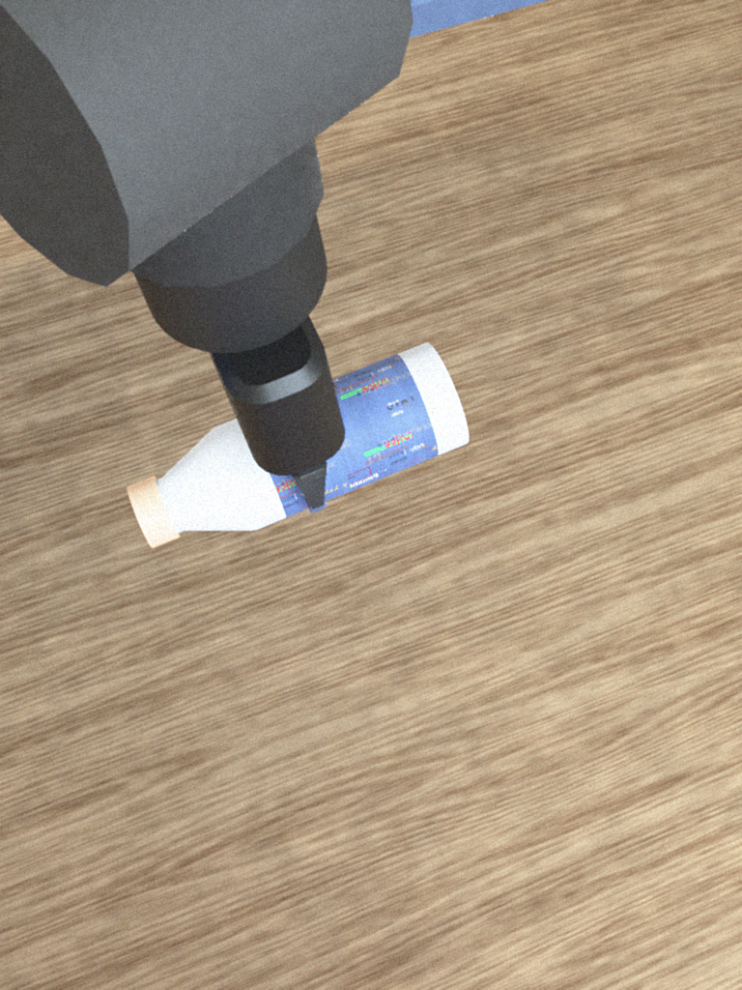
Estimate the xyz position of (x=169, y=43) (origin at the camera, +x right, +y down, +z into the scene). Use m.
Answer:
(-0.051, -0.115, 0.331)

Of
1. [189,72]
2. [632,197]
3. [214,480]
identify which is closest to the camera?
[189,72]

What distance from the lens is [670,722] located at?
1.405 metres

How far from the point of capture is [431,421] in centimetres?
57.6

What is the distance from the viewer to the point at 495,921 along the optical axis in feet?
4.231

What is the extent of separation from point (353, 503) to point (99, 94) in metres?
1.237

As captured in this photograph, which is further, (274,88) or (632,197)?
(632,197)

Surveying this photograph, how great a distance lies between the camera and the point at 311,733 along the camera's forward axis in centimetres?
139.5

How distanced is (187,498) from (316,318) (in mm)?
1158

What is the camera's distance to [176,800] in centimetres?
135.4

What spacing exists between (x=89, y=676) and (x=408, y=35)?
3.741 ft

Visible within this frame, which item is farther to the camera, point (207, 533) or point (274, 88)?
point (207, 533)

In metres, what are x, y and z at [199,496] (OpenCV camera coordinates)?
(-0.076, 0.001, 0.572)

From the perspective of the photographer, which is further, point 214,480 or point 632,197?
point 632,197

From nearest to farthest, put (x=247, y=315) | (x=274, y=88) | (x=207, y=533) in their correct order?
(x=274, y=88) → (x=247, y=315) → (x=207, y=533)

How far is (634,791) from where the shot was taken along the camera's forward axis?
1.363 meters

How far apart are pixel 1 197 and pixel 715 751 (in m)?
1.162

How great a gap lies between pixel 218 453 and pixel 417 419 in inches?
3.51

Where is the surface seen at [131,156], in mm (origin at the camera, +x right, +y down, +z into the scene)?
(-61, -87, 331)

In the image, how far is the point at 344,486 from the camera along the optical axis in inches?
22.97

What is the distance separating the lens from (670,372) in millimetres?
1664

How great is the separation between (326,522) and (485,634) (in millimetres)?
234

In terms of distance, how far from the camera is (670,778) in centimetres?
137.1
